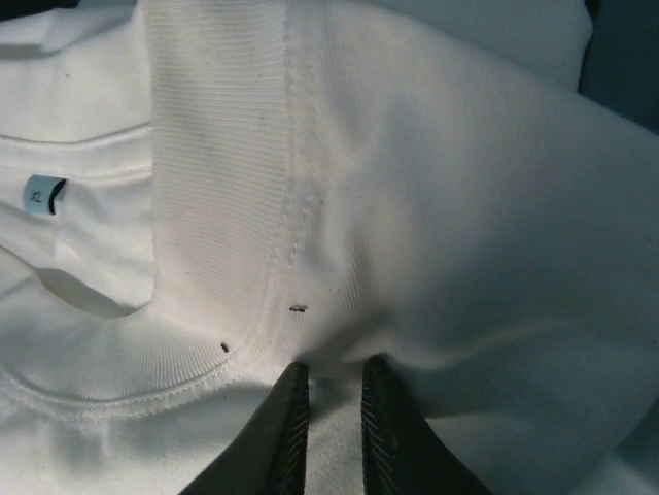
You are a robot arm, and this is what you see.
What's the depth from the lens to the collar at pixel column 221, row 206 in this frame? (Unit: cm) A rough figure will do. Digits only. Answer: 8
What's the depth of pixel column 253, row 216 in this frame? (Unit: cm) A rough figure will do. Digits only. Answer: 8
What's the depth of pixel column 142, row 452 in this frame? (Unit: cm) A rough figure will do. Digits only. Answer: 10
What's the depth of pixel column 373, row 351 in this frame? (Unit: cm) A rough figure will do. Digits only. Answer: 8
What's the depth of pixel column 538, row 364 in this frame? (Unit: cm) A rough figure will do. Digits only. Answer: 7
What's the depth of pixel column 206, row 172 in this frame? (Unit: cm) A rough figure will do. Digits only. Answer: 8
